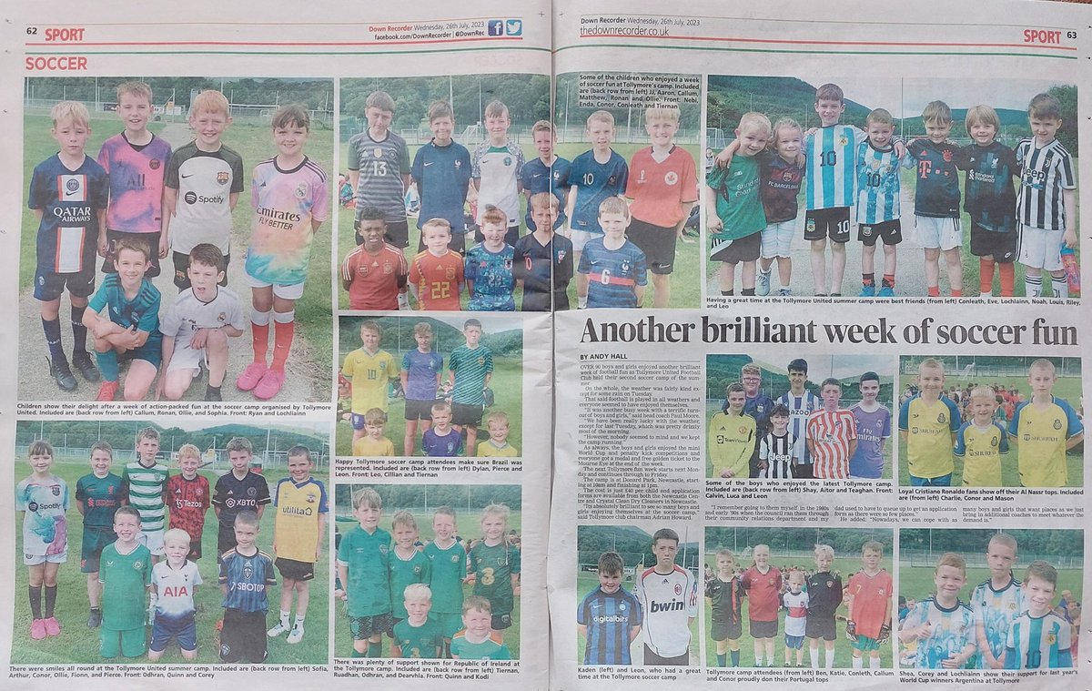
- The surface at (x=321, y=109) to the group photo of boys at pixel (x=890, y=186), how far?
[1] 0.31 meters
[2] 0.57 meters
- [1] 0.31 meters
- From the camera, how far is the group photo of boys at pixel (x=890, y=186)?
[1] 0.62 meters
[2] 0.40 meters
[3] 0.95 meters
[4] 1.46 meters
- [1] 0.62 meters
- depth from camera for the surface at (x=321, y=109)
[1] 1.13 meters
[2] 0.61 meters
- [2] 0.61 meters
